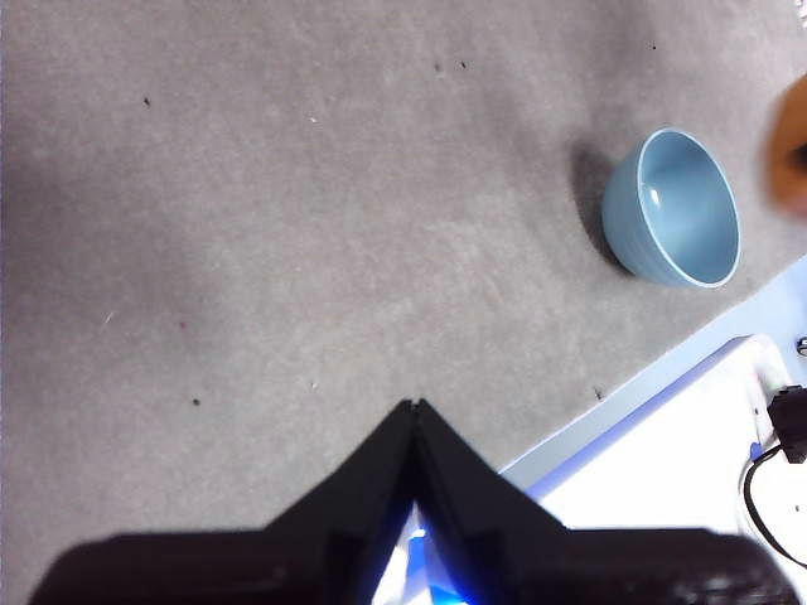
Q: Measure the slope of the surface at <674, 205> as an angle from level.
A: 75 deg
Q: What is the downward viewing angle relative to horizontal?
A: 57 deg
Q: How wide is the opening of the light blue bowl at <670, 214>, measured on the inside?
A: 5 in
